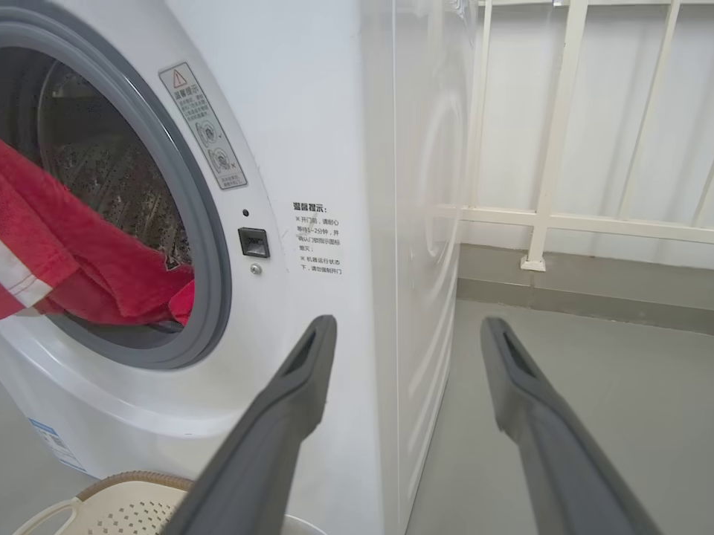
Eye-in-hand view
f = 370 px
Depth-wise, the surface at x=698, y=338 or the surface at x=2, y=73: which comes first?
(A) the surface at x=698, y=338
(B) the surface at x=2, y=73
B
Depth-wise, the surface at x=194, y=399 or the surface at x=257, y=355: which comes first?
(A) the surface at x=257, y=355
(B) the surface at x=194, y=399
A
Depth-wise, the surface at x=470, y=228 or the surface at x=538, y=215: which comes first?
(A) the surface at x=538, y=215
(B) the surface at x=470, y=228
A
